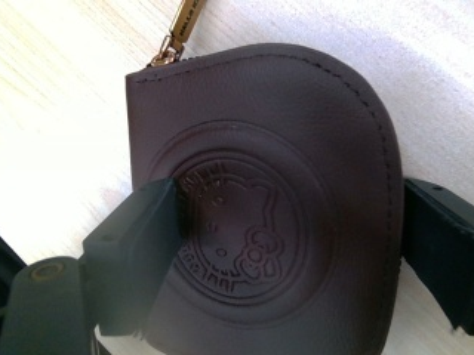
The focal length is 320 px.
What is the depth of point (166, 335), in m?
0.099
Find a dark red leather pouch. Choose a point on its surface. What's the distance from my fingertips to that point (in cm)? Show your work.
Where the fingertips would meet: pixel (284, 196), depth ≈ 11.2 cm
Dark red leather pouch: pixel (259, 123), depth ≈ 8.6 cm
Forward = object depth − fingertip depth = 8.6 − 11.2 = -2.6 cm
Right of the fingertips ≈ -0.8 cm
Down from the fingertips ≈ -2.1 cm
Total distance = √(forward² + right² + down²) = √((-2.6)² + (-0.8)² + (-2.1)²) = 3.4 cm
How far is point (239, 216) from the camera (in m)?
0.094
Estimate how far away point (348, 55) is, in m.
0.099
